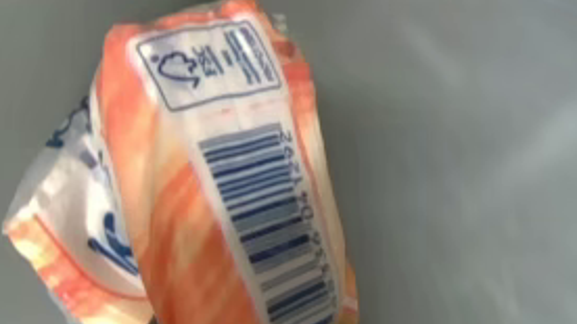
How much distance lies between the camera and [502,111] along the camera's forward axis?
11.6 centimetres

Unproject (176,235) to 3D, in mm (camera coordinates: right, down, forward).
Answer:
(-11, 7, 68)

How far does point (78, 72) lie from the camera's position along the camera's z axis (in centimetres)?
11.3

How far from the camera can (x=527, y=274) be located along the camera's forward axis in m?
0.120

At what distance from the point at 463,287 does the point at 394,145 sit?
27 mm

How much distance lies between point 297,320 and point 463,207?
5.8 centimetres

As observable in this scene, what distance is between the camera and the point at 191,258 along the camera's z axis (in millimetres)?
68

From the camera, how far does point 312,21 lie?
4.45 inches

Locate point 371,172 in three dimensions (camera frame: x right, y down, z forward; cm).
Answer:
(1.4, 0.2, 11.7)

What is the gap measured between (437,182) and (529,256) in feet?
0.067

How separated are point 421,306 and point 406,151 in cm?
2.7

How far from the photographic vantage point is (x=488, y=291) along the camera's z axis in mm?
120

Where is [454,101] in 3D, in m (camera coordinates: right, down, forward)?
(0.028, -0.010, 0.115)

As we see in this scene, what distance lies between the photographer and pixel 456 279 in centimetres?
12.0

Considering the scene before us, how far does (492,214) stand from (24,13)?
0.284 ft

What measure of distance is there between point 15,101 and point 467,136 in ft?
0.253

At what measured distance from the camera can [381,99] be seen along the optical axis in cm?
11.5

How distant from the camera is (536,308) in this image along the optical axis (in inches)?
4.76
